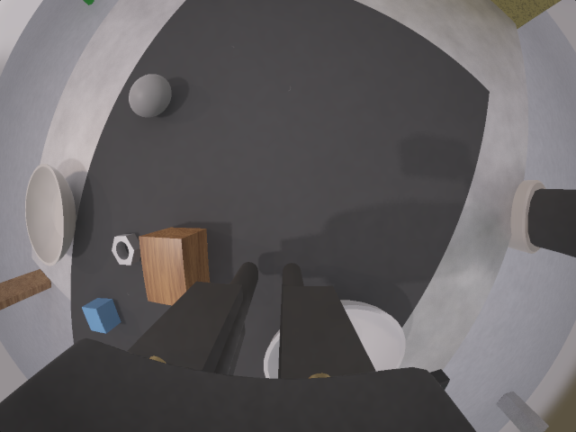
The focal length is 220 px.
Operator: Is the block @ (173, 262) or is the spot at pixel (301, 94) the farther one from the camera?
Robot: The farther one is the spot at pixel (301, 94).
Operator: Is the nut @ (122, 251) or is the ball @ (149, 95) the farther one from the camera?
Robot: The farther one is the nut.
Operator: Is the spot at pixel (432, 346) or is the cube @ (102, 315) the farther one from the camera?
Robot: The farther one is the spot at pixel (432, 346).
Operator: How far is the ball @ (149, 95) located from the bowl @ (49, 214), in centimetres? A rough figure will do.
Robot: Best guess: 21 cm.
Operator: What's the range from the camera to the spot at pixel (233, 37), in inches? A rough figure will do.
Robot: I'd estimate 6 in.
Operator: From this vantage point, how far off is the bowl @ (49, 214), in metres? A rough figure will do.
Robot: The bowl @ (49, 214) sits about 0.16 m away.
